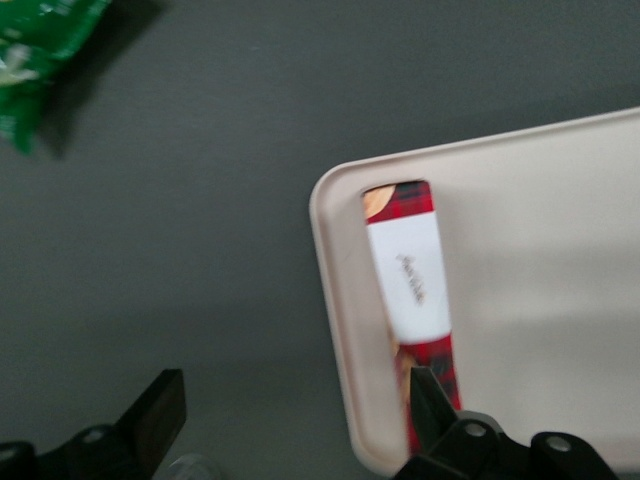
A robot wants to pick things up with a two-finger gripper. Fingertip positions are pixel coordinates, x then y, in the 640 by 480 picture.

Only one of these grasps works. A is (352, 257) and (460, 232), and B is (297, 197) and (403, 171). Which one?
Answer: A

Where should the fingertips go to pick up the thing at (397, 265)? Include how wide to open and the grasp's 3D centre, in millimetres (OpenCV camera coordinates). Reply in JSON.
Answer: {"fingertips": [[367, 300], [460, 286]], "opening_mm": 59, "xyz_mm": [58, 31, 248]}

